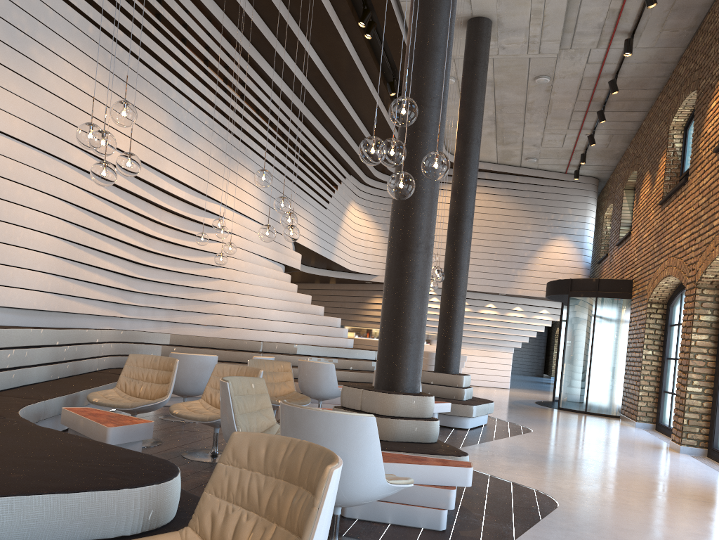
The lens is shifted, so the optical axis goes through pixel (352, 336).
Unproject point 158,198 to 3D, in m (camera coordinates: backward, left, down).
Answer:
(-7.68, 2.41, -1.71)

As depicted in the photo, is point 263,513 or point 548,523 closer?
point 263,513

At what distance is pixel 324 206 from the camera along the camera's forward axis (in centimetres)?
1388

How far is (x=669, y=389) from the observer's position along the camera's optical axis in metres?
10.4

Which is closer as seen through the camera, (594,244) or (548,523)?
(548,523)

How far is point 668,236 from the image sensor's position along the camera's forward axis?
9804 millimetres

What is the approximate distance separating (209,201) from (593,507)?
647 cm

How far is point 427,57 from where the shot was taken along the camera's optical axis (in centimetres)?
488

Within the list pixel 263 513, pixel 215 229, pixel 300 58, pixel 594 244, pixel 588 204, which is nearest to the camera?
pixel 263 513

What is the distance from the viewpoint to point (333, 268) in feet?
54.0

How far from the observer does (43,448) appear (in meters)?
2.44

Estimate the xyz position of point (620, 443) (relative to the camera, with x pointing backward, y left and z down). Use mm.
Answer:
(-8549, -3701, 1465)

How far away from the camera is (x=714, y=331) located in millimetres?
8044

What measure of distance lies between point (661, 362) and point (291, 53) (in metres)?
8.16

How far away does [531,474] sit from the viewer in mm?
5695

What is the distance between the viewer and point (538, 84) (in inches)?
455

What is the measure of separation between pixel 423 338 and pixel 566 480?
1.97 m

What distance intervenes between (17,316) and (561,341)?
1264 cm

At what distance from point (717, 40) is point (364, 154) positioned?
23.5ft

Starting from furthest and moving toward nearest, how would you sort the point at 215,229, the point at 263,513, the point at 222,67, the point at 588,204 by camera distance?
the point at 588,204 → the point at 222,67 → the point at 215,229 → the point at 263,513

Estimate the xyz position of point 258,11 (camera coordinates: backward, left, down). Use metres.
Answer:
(-8.81, 1.34, -4.62)

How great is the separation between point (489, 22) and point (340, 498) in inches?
337

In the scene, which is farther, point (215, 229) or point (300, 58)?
point (300, 58)
